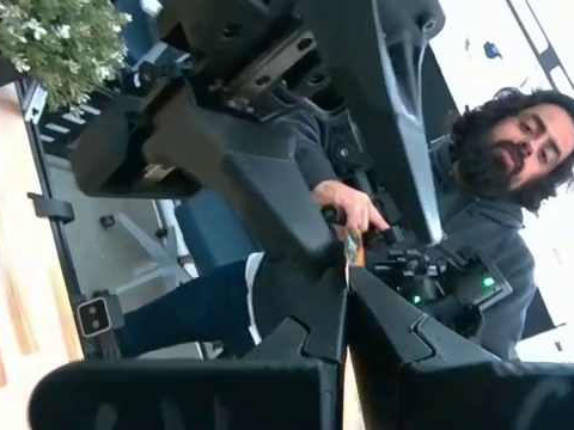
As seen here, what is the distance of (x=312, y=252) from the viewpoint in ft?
0.417

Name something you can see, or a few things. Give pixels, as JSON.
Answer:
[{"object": "person", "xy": [489, 179]}]

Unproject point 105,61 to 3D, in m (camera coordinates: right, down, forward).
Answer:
(-0.243, -0.207, 0.536)

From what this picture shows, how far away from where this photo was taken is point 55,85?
20.15 inches

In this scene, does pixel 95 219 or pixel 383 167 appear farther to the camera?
pixel 95 219

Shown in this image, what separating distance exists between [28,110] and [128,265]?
4.662 ft

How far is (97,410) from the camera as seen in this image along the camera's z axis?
36mm

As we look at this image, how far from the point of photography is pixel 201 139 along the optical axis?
0.441ft

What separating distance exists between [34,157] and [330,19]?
0.616 meters

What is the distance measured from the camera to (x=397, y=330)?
0.220ft

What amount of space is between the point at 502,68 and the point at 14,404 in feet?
9.028

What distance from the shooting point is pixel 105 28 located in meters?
0.514

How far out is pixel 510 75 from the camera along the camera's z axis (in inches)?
90.84

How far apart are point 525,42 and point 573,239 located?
1230 millimetres

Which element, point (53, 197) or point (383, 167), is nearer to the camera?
point (383, 167)

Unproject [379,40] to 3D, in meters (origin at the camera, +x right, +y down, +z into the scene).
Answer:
(0.025, -0.047, 0.103)

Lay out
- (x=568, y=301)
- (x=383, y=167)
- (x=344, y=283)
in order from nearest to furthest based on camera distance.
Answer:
(x=344, y=283), (x=383, y=167), (x=568, y=301)

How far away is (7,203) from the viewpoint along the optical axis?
1.699 feet
